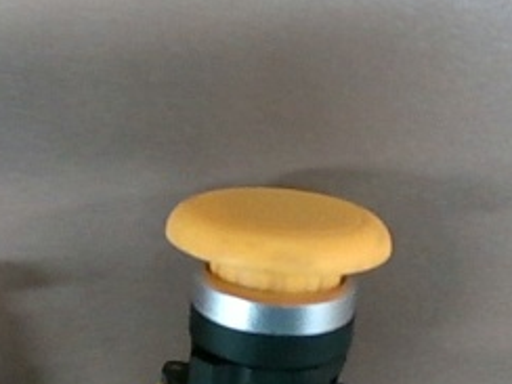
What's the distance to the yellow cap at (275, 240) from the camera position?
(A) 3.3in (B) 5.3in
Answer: (B)
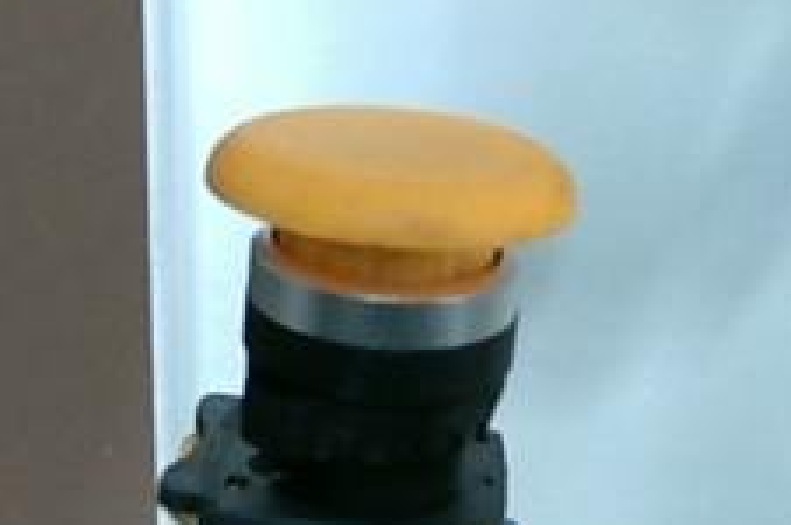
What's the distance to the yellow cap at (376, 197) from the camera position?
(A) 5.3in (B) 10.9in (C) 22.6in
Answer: (A)
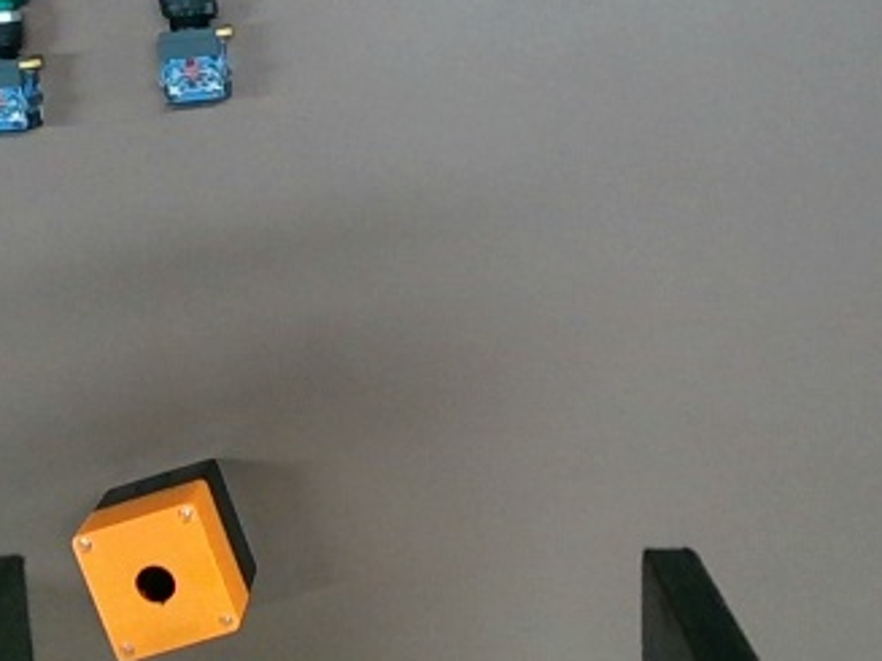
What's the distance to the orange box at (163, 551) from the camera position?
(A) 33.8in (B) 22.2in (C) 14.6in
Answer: (B)
